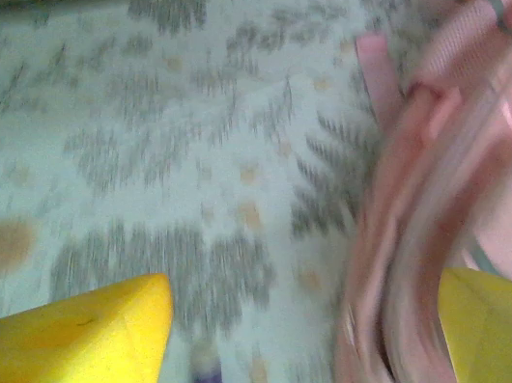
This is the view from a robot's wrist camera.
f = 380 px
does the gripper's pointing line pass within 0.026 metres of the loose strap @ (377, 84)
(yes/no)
No

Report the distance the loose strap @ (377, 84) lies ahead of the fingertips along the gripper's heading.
8.7 inches from the fingertips.

